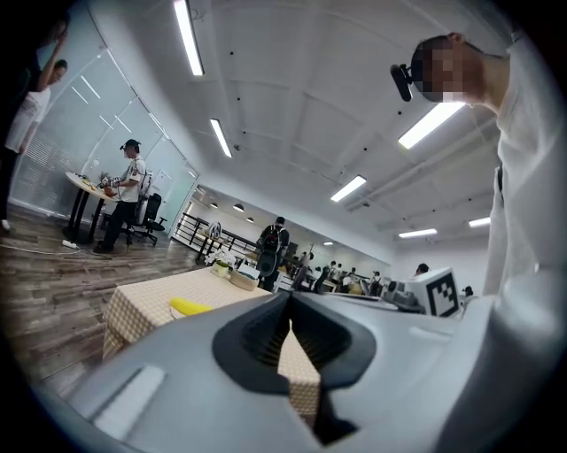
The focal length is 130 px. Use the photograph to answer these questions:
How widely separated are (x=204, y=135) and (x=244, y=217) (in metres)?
3.142

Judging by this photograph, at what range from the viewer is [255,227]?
5103 mm

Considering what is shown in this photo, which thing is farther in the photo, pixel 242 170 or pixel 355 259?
pixel 355 259

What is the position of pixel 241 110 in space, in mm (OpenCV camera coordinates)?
(-1071, -2777, 2523)

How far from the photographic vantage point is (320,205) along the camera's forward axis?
14.676 feet

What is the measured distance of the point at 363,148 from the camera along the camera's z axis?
2422 millimetres

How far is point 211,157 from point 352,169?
4562 mm

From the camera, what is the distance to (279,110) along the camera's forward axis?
231.8 centimetres

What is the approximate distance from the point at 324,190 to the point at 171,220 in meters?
5.144

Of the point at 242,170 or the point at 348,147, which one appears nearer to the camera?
the point at 348,147

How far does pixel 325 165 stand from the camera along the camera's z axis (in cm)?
346.4

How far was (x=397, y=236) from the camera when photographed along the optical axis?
15.088ft

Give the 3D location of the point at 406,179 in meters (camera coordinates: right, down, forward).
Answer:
(2.756, -1.071, 2.366)

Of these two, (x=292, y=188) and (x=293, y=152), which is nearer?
(x=293, y=152)

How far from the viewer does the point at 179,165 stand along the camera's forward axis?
2.896 metres

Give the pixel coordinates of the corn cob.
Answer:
(189, 306)

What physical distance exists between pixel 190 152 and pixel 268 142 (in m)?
2.281

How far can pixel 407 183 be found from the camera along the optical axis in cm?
241.9
